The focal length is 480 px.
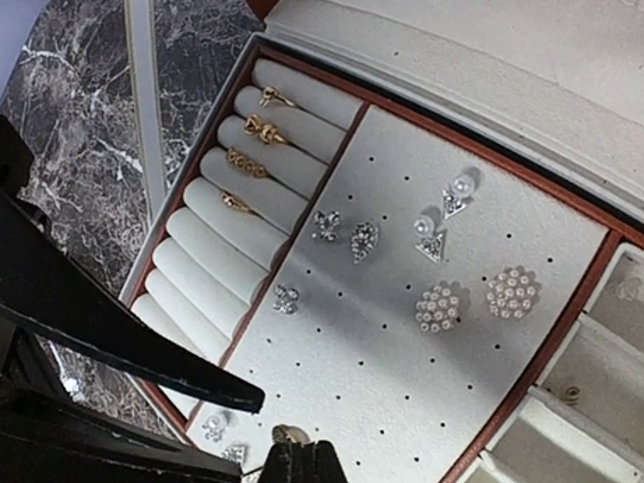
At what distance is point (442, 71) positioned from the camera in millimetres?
147

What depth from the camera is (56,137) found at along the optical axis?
377mm

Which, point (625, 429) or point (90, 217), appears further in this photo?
point (90, 217)

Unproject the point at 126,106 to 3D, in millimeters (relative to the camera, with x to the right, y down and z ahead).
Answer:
(-145, -99, 325)

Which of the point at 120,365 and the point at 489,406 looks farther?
the point at 489,406

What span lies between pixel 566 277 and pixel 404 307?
0.164 feet

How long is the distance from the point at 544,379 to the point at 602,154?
6.6 cm

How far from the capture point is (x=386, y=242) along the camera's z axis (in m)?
0.151

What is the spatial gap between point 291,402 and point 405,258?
0.064 meters

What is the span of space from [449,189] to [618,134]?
0.055 metres

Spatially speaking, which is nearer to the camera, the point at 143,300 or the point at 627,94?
the point at 627,94

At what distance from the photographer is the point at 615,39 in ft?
0.313

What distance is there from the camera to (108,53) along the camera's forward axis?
1.148 ft

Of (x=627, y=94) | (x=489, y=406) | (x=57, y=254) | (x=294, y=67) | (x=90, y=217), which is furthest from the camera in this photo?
(x=90, y=217)

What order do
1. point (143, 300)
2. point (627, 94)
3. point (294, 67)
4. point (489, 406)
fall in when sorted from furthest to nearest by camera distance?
point (143, 300), point (294, 67), point (489, 406), point (627, 94)

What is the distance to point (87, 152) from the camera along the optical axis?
1.134ft

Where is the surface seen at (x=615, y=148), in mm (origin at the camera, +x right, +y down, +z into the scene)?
(85, -26, 119)

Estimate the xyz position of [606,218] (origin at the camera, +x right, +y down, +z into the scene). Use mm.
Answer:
(80, -6, 118)

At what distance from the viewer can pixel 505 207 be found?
0.133 metres

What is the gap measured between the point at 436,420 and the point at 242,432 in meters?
0.074

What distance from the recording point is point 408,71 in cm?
15.1

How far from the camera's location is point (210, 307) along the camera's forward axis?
184 mm

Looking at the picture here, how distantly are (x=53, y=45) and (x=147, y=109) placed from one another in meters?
0.353
